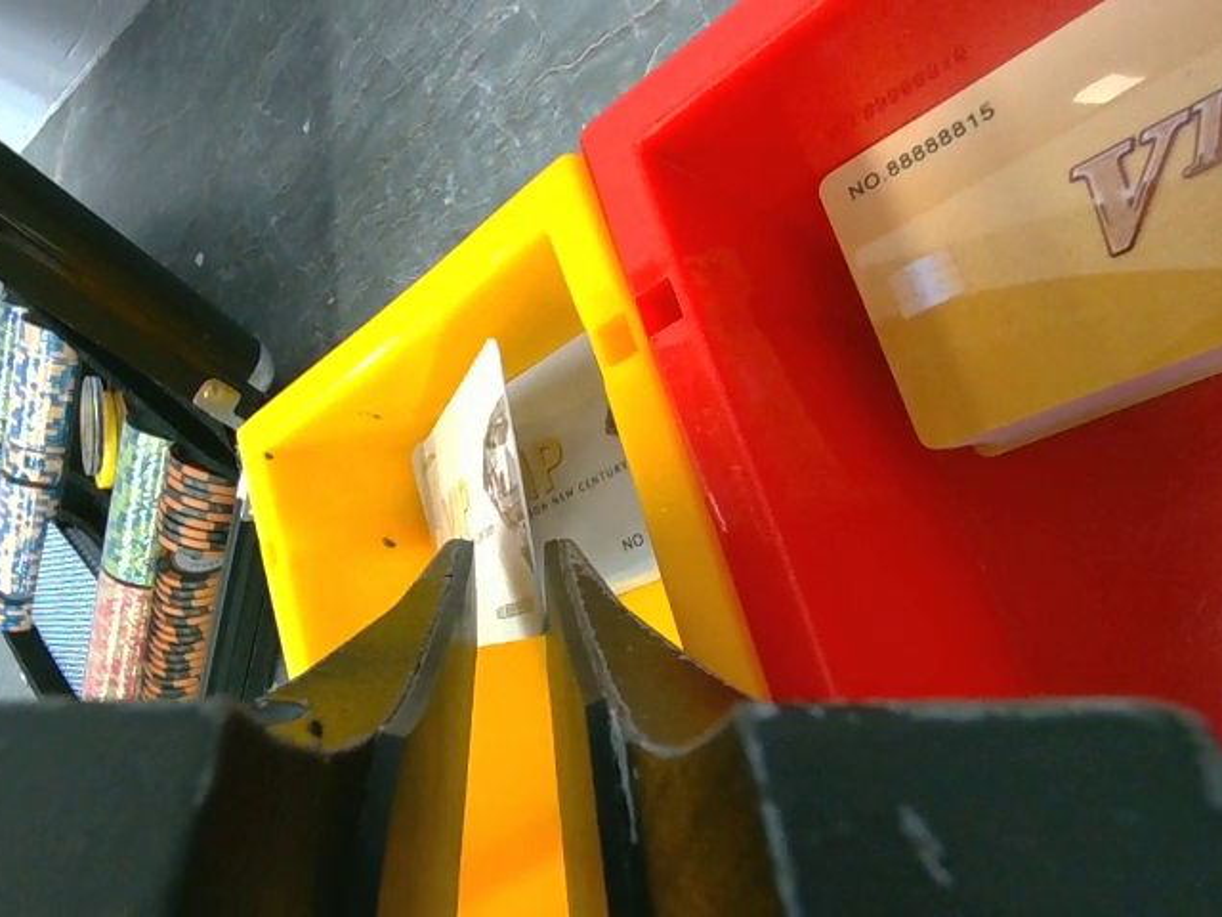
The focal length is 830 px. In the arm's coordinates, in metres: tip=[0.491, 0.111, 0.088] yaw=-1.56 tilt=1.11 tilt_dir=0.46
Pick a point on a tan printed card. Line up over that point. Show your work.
Tan printed card: pixel (1079, 224)
Spot straight below the gripper: (514, 556)
Error right in the image ≈ 0.084 m
Error up in the image ≈ 0.051 m
Image right, in the arm's axes = (cos(yaw), sin(yaw)) = (cos(-1.56), sin(-1.56)) = (0.011, -1.000)
Image up, in the arm's axes = (-sin(yaw), cos(yaw)) = (1.000, 0.011)
Move = error right * image right + error up * image up = 0.084 * (0.011, -1.000) + 0.051 * (1.000, 0.011) = (0.052, -0.083) m
New position = tip + move = (0.491, 0.111) + (0.052, -0.083) = (0.543, 0.028) m
Length of the move = sqrt(0.052^2 + (-0.083)^2) = 0.098 m
Lined up already (within 0.02 m)? 0.098 >= 0.02, so no
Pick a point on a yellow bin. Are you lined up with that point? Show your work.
Yellow bin: pixel (524, 287)
Spot straight below the gripper: (514, 556)
Error right in the image ≈ -0.003 m
Error up in the image ≈ 0.051 m
Image right, in the arm's axes = (cos(yaw), sin(yaw)) = (cos(-1.56), sin(-1.56)) = (0.011, -1.000)
Image up, in the arm's axes = (-sin(yaw), cos(yaw)) = (1.000, 0.011)
Move = error right * image right + error up * image up = -0.003 * (0.011, -1.000) + 0.051 * (1.000, 0.011) = (0.051, 0.004) m
New position = tip + move = (0.491, 0.111) + (0.051, 0.004) = (0.542, 0.115) m
Length of the move = sqrt(0.051^2 + 0.004^2) = 0.051 m
Lined up (within 0.02 m)? 0.051 >= 0.02, so no
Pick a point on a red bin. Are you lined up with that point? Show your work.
Red bin: pixel (1096, 562)
Spot straight below the gripper: (514, 556)
Error right in the image ≈ 0.080 m
Error up in the image ≈ -0.002 m
Image right, in the arm's axes = (cos(yaw), sin(yaw)) = (cos(-1.56), sin(-1.56)) = (0.011, -1.000)
Image up, in the arm's axes = (-sin(yaw), cos(yaw)) = (1.000, 0.011)
Move = error right * image right + error up * image up = 0.080 * (0.011, -1.000) + (-0.002) * (1.000, 0.011) = (-0.001, -0.080) m
New position = tip + move = (0.491, 0.111) + (-0.001, -0.080) = (0.490, 0.031) m
Length of the move = sqrt((-0.001)^2 + (-0.080)^2) = 0.080 m
Lined up (within 0.02 m)? 0.080 >= 0.02, so no
